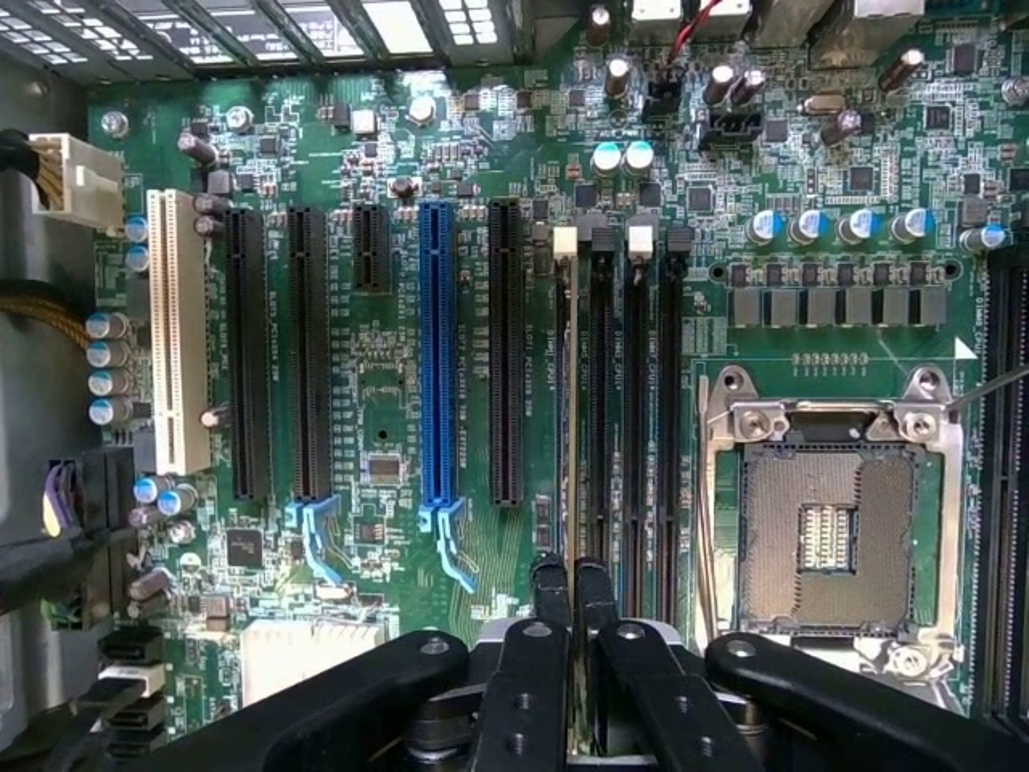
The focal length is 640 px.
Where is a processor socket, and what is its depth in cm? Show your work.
Location: (835, 515)
Opposite edges: (696, 519), (960, 523)
Size in pixels = √((960 - 696)² + (523 - 519)²) = 264 px
Real size ≈ 7.7 cm
Distance = focal length × real size / size in pixels = 640 × 7.7 / 264 = 18.7 cm
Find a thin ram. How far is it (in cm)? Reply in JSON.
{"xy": [573, 404], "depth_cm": 18.7}
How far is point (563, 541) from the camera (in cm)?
19.5
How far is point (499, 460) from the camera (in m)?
0.193
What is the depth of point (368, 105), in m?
0.194
